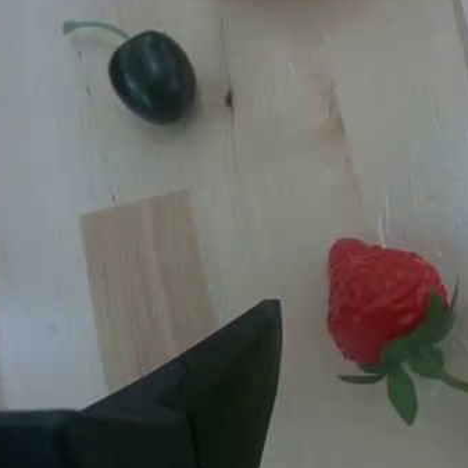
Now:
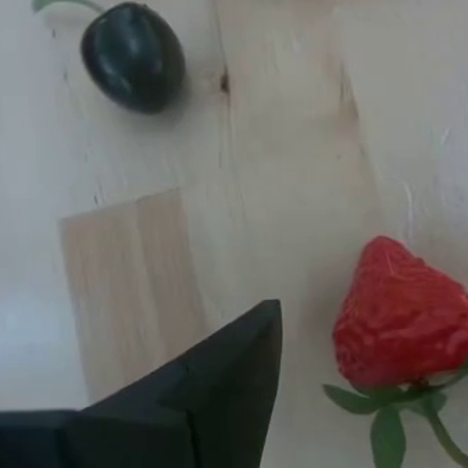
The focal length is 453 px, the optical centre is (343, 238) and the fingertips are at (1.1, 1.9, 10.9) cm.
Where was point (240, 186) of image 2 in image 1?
[242, 187]
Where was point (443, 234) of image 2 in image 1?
[415, 229]
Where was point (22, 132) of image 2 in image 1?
[48, 138]
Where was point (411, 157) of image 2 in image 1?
[388, 165]
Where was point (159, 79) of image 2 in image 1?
[174, 95]
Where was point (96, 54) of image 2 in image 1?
[122, 74]
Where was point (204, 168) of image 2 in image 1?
[211, 171]
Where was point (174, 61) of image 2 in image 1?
[187, 80]
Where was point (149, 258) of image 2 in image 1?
[161, 251]
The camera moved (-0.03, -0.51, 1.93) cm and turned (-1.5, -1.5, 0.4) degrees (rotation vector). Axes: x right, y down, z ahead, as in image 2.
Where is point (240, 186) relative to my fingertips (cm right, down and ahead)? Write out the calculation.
Match in image 1: (242, 187)
Lens distortion: small
Without the rotation = (242, 187) rotated by (1.5, 1.5, -0.4) degrees = (254, 176)
Shift in x = 254 - 240 = 14 px
Pixels from centre = 254 - 343 = -89 px
Depth = (focal length * move right - pixels from centre * move ahead) / shift = (453 * (-0.03) - (-89) * 1.93) / 14 = (-13.59 - (-171.77)) / 14 = 158.18 / 14 = 11.3 cm
Right of the camera = (x - centre x) * depth / focal length = (240 - 343) * 11.3 / 453 = -2.6 cm
Down from the camera = (y - centre y) * depth / focal length = (186 - 238) * 11.3 / 453 = -1.3 cm
From the fingertips = (right, down, depth) - fingertips = (-2.6, -1.3, 11.3) - (1.1, 1.9, 10.9) = (-3.7, -3.2, 0.4) cm
Between the fingers? no
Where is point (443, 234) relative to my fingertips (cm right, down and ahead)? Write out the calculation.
Match in image 1: (415, 229)
Lens distortion: small
Without the rotation = (415, 229) rotated by (1.5, 1.5, -0.4) degrees = (427, 217)
Shift in y = 217 - 234 = -17 px
Pixels from centre = 217 - 238 = -21 px
Depth = (focal length * move down - pixels from centre * move ahead) / shift = (453 * (-0.51) - (-21) * 1.93) / (-17) = (-231.03 - (-40.53)) / (-17) = -190.5 / (-17) = 11.2 cm
Right of the camera = (x - centre x) * depth / focal length = (443 - 343) * 11.2 / 453 = 2.5 cm
Down from the camera = (y - centre y) * depth / focal length = (234 - 238) * 11.2 / 453 = -0.1 cm
From the fingertips = (right, down, depth) - fingertips = (2.5, -0.1, 11.2) - (1.1, 1.9, 10.9) = (1.4, -2.0, 0.3) cm
Between the fingers? maybe
